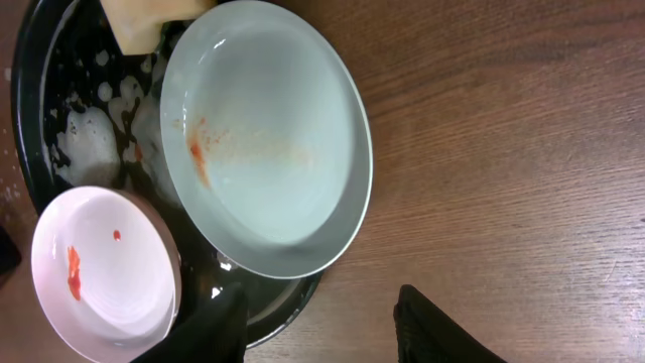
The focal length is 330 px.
<question>How far left or right of the fingertips is the white plate at (267, 144)? Tell me briefly.</question>
<answer>4.1 cm to the left, roughly.</answer>
<question>How far must the jaws travel forward to reach the level of the white plate at (267, 144)? Tell me briefly.</question>
<answer>17.1 cm more.</answer>
